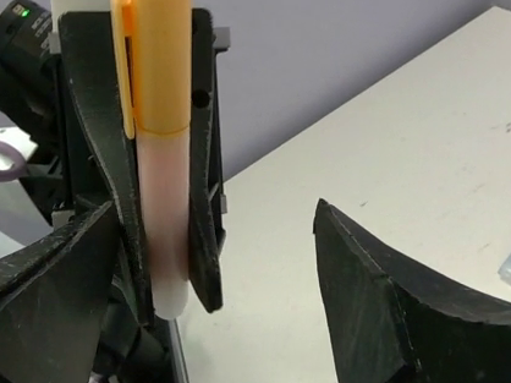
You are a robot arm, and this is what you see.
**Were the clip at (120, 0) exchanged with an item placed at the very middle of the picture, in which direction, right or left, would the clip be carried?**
right

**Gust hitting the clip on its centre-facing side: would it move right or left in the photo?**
left

